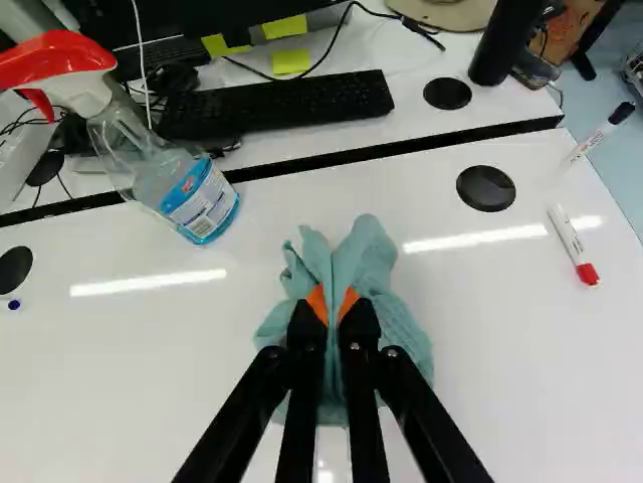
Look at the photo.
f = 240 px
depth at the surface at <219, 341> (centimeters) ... 33
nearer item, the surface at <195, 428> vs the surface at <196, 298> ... surface at <195, 428>
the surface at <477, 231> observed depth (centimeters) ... 36
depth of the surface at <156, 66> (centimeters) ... 52
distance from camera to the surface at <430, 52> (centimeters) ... 51
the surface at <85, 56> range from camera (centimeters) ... 18
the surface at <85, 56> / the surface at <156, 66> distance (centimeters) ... 47
